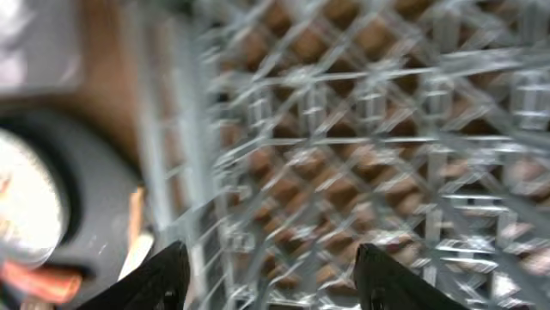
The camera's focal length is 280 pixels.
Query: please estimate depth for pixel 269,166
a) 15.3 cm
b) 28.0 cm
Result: b) 28.0 cm
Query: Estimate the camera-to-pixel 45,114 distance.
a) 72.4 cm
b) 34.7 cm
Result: b) 34.7 cm
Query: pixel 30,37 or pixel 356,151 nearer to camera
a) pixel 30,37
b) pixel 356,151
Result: b) pixel 356,151
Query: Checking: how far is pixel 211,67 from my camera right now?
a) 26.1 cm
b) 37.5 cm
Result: a) 26.1 cm
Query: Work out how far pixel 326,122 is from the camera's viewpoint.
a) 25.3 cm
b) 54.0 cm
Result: a) 25.3 cm
